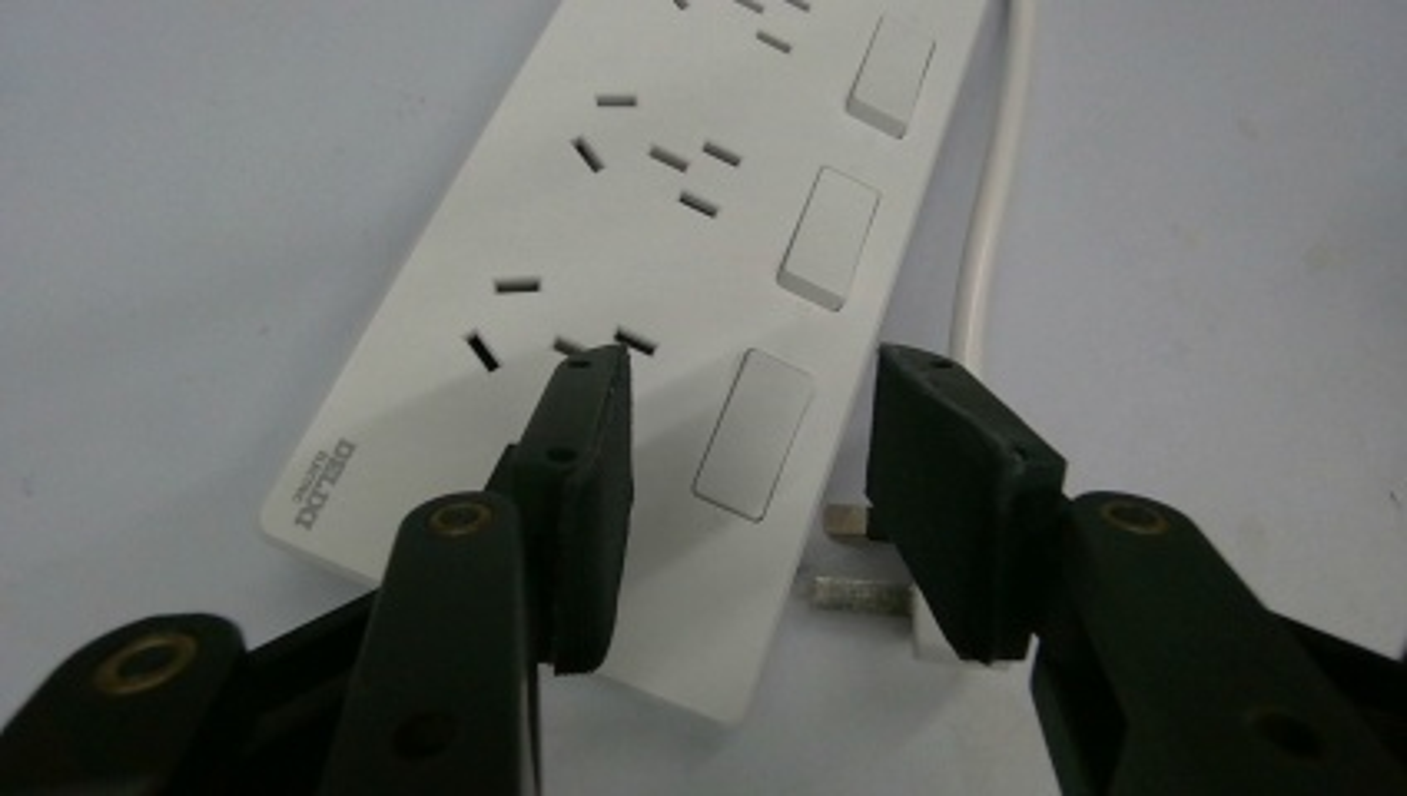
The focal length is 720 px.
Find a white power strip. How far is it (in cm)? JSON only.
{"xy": [675, 213], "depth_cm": 13.7}
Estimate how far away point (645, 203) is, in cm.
13.7
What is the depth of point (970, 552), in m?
0.082
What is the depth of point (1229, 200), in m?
0.201
